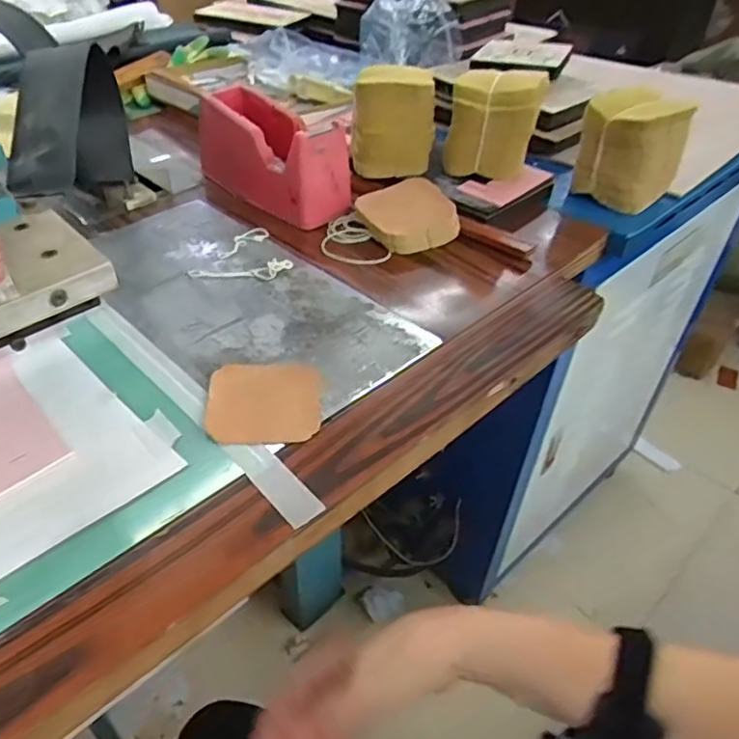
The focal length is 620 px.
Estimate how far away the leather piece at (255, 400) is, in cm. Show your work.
Edges: (205, 405), (321, 404)
True span ≈ 8.4 cm
Apparent span = √((321 − 205)² + (405 − 404)²) = 116 px
Depth = focal length × true span / apparent span = 620 × 8.4 / 116 = 44.9 cm
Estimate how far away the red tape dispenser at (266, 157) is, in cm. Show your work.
Edges: (199, 125), (351, 191)
True span ≈ 18.0 cm
Apparent span = √((351 − 199)² + (191 − 125)²) = 166 px
Depth = focal length × true span / apparent span = 620 × 18.0 / 166 = 67.2 cm
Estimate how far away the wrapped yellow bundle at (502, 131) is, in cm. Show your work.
Edges: (495, 69), (495, 180)
True span ≈ 11.4 cm
Apparent span = 180 − 69 = 111 px
Depth = focal length × true span / apparent span = 620 × 11.4 / 111 = 63.7 cm
